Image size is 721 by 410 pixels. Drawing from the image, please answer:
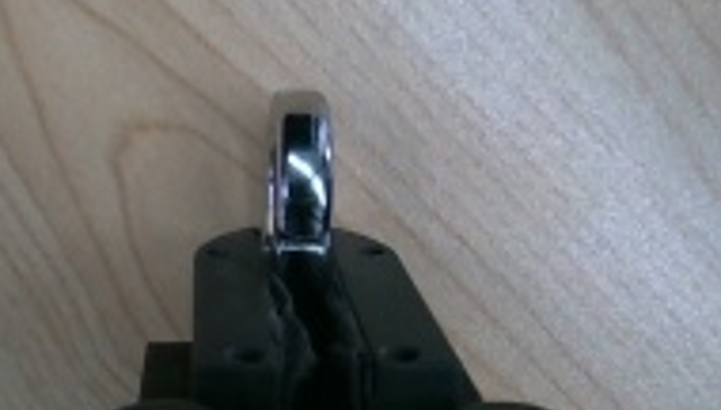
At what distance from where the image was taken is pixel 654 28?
0.382ft

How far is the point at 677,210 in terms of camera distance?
118 mm

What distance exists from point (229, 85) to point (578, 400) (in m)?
0.064

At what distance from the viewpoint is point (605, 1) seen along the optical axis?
115 millimetres

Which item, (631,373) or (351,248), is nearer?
(351,248)

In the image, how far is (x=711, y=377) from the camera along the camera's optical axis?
0.120 metres

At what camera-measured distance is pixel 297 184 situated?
0.083 meters

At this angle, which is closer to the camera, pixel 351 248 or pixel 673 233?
pixel 351 248

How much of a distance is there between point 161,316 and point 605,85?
0.066 m

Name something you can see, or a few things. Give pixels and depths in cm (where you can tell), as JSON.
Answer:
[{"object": "shiny metal ring", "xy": [297, 168]}, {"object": "wooden table", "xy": [647, 24], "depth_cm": 11.6}]

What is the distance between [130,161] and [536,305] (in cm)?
5.8

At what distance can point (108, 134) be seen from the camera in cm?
10.6

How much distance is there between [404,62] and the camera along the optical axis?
0.111 m

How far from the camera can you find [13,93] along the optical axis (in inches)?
4.07

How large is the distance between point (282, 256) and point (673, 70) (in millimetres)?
61

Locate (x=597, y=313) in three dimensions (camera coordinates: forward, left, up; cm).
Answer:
(11.7, -3.1, -1.5)

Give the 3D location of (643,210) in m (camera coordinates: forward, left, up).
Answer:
(0.117, -0.037, -0.001)
